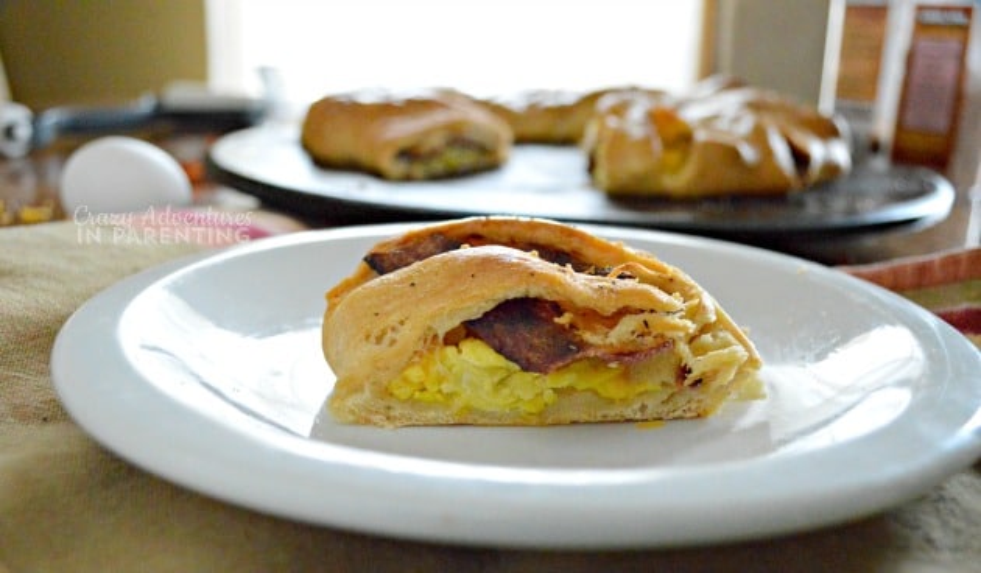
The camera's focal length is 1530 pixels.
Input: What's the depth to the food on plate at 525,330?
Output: 39.0cm
